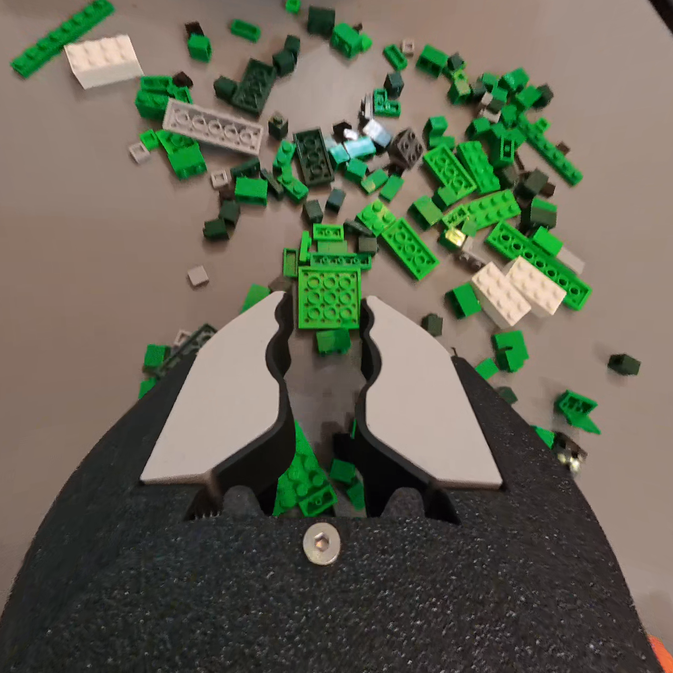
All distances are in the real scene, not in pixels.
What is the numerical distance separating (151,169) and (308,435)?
6.25 inches

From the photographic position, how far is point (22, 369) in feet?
0.455

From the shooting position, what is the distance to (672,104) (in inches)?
8.73

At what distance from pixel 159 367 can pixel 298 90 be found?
0.172 meters

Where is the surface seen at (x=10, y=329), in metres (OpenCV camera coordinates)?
(-0.148, -0.003, 0.140)

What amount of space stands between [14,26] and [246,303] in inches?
7.91

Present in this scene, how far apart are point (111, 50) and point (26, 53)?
0.044 metres

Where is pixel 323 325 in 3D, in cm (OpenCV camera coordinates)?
(-0.7, -0.6, 15.8)

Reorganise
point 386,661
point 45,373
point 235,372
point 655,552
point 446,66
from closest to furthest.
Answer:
point 386,661 → point 235,372 → point 45,373 → point 655,552 → point 446,66

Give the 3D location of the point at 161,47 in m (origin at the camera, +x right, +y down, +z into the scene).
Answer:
(-0.100, -0.165, 0.171)

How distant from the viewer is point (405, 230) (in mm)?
172

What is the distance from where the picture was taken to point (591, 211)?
19.8 cm

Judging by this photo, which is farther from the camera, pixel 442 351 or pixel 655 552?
pixel 655 552

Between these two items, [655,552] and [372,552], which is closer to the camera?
[372,552]

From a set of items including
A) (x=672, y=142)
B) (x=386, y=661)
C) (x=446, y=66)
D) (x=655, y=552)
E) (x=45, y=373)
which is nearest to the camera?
(x=386, y=661)

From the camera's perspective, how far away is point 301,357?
159 millimetres

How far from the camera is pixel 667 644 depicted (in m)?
0.165

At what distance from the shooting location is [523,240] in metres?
0.182

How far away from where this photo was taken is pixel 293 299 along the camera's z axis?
16.2cm

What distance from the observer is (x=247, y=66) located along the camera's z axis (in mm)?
171

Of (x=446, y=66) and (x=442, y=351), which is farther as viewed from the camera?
(x=446, y=66)

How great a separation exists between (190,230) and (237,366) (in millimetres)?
106

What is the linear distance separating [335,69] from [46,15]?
0.532 feet
